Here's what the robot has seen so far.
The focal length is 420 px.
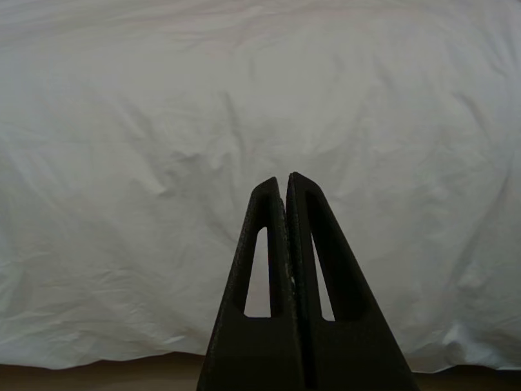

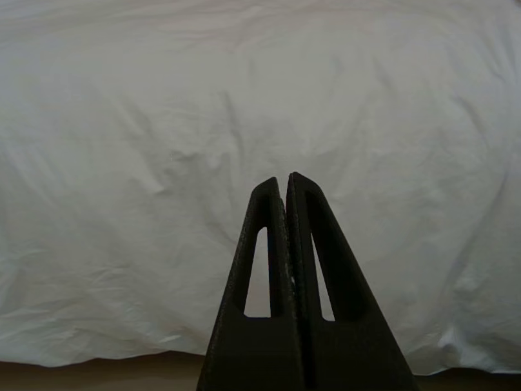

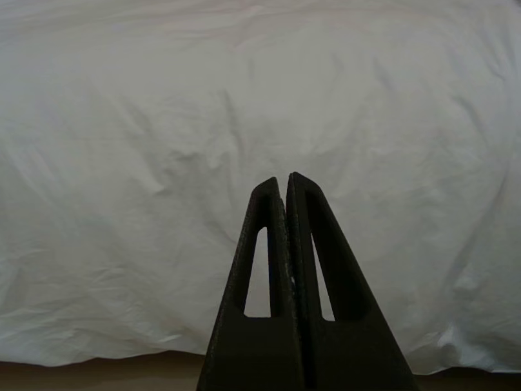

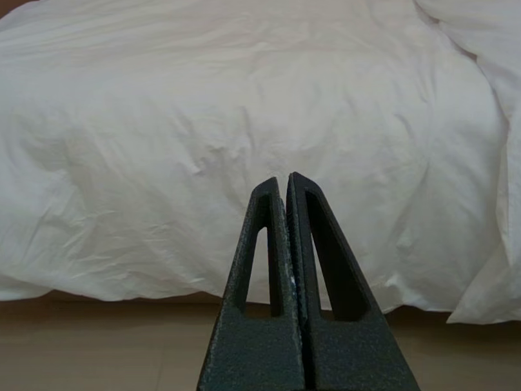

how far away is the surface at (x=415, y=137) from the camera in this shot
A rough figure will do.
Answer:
Along the camera's viewing axis, the surface at (x=415, y=137) is 0.72 meters out.
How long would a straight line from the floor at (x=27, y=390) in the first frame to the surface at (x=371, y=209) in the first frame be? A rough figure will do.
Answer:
The floor at (x=27, y=390) in the first frame and the surface at (x=371, y=209) in the first frame sit about 0.75 meters from each other.
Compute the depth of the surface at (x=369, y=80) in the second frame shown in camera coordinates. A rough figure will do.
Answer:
Judging by eye, the surface at (x=369, y=80) in the second frame shown is 0.50 meters from the camera.
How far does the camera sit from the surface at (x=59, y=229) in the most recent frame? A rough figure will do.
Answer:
The surface at (x=59, y=229) in the most recent frame is at a depth of 0.75 meters.
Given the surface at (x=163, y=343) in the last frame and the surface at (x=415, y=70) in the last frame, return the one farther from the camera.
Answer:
Between the surface at (x=163, y=343) in the last frame and the surface at (x=415, y=70) in the last frame, the more distant from the lens is the surface at (x=163, y=343) in the last frame.
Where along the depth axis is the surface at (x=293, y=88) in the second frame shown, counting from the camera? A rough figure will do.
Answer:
The surface at (x=293, y=88) in the second frame shown sits 0.50 meters from the camera.
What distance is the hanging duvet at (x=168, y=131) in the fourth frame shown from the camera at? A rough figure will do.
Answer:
In camera coordinates, the hanging duvet at (x=168, y=131) in the fourth frame shown has a depth of 0.72 meters.
